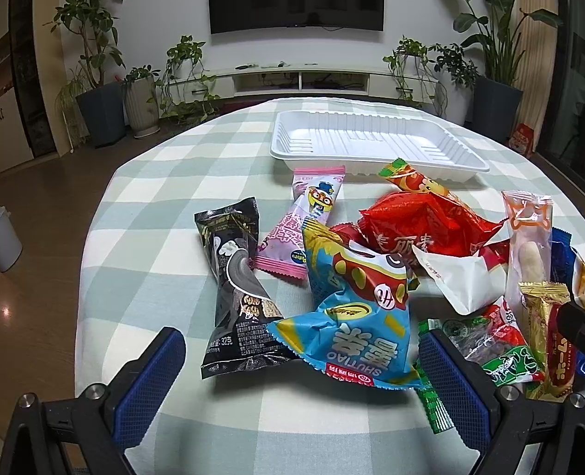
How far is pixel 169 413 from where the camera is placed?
118 millimetres

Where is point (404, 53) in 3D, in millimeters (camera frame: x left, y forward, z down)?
(-798, 1644, -1355)

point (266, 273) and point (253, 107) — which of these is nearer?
point (266, 273)

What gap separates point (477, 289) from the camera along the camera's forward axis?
0.12 meters

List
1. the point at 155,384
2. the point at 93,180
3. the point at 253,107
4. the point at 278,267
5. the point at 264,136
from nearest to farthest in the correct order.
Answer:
the point at 155,384 → the point at 278,267 → the point at 264,136 → the point at 253,107 → the point at 93,180

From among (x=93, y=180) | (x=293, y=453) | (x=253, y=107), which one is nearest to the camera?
(x=293, y=453)

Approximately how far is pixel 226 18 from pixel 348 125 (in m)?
2.09

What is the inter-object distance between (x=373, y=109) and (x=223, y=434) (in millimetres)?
614

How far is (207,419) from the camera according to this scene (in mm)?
117

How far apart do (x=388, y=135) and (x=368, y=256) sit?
36.5 centimetres

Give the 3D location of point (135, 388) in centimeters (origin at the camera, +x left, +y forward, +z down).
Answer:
(4.6, 6.5, 4.3)

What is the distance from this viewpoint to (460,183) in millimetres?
308

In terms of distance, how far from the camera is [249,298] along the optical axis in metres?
0.14

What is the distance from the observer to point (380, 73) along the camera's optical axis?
5.655 feet

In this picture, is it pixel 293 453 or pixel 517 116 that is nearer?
pixel 293 453

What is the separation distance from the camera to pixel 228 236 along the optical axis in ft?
0.59

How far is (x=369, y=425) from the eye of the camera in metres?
0.11

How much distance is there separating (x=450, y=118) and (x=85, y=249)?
239.6 centimetres

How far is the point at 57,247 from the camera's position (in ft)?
3.44

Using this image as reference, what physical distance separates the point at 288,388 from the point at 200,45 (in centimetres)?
241.6

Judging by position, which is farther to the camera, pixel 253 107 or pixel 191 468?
pixel 253 107

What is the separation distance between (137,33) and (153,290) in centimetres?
259.4

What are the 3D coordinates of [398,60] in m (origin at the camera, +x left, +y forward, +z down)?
(-0.749, 1.667, -1.292)
